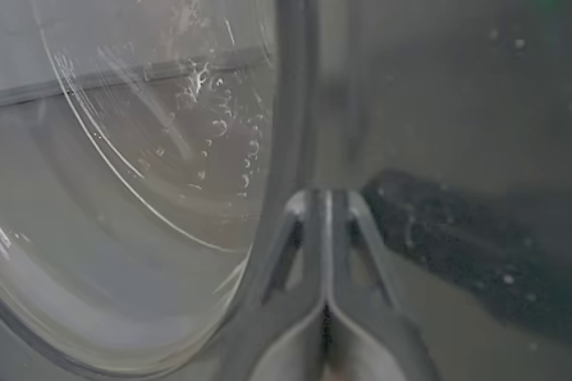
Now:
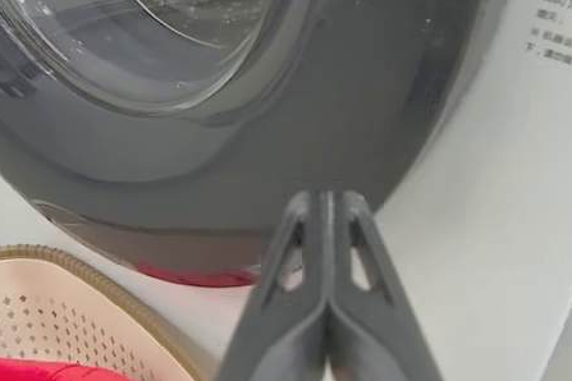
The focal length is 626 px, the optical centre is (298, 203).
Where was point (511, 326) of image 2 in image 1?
out of view
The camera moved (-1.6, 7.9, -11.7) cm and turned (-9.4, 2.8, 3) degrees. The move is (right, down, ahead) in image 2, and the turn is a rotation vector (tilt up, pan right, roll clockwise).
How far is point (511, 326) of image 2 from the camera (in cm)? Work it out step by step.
In image 1: out of view, so can't triangulate
Depth: about 33.9 cm
